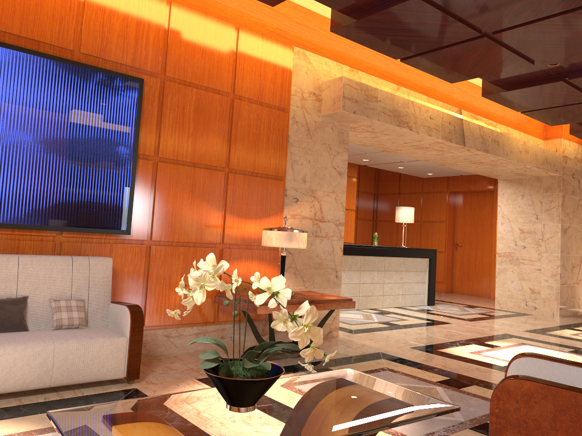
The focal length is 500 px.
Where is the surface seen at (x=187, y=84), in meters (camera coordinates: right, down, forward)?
(-1.04, -1.14, 5.06)

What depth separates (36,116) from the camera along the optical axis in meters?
4.09

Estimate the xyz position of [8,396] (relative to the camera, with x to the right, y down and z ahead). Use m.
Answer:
(-1.92, 1.36, 3.43)

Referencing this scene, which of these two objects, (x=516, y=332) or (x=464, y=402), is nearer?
(x=464, y=402)

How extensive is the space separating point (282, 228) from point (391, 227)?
10.2 metres

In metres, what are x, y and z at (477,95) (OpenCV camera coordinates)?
(3.18, -1.76, 8.59)

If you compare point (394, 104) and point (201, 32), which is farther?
point (394, 104)

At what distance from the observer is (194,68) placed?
508 cm

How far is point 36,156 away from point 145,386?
6.65 feet

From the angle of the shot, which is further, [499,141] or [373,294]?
[373,294]

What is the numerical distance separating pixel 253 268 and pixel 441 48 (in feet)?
10.2

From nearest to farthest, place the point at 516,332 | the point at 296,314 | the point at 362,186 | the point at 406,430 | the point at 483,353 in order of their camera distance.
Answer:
1. the point at 296,314
2. the point at 406,430
3. the point at 483,353
4. the point at 516,332
5. the point at 362,186

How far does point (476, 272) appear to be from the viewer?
42.2 feet

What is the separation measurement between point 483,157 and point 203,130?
5.27 meters

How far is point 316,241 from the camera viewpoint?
6.16 m

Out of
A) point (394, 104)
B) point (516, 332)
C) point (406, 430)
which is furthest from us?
point (516, 332)

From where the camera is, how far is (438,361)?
525 centimetres

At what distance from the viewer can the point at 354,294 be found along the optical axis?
8875 millimetres

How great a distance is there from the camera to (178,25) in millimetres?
4986

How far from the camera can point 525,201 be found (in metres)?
10.4

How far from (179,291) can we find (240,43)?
4005 millimetres

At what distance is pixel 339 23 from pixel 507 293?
25.5 feet

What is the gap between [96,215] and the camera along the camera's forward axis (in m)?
4.38
